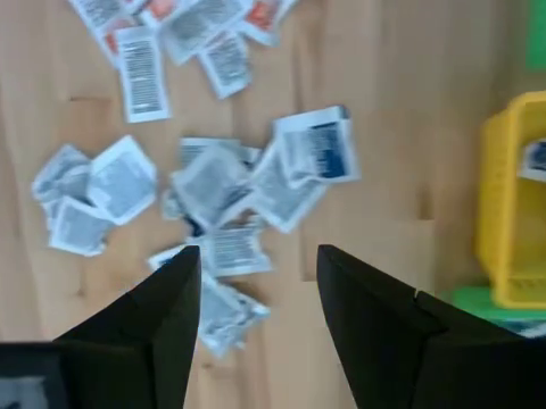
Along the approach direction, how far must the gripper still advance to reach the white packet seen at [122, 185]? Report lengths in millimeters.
175 millimeters

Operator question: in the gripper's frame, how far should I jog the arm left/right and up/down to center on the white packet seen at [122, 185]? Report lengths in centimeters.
left by 9.5 centimeters and down by 3.1 centimeters

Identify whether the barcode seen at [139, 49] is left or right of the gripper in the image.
left

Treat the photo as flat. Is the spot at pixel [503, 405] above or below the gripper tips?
below

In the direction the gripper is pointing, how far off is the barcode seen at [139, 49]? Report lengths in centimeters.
18.9 centimeters

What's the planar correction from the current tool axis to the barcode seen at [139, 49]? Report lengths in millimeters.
left by 77 millimeters and up by 66 millimeters

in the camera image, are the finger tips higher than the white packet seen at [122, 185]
no

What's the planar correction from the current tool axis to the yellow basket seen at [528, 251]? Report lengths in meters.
right by 0.184 meters and down by 0.059 meters

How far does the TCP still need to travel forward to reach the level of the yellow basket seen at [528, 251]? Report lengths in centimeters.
12.0 centimeters

